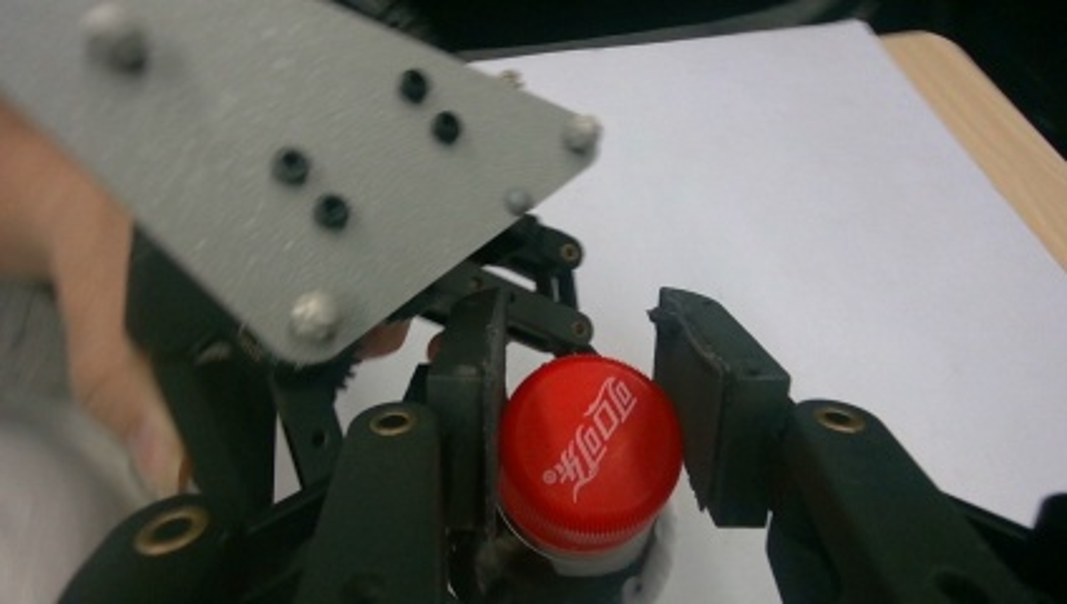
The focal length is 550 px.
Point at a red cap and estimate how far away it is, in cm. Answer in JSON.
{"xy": [590, 434], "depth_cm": 7.7}
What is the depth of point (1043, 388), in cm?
30.8
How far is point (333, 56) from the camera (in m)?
0.060
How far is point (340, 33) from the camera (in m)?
0.061
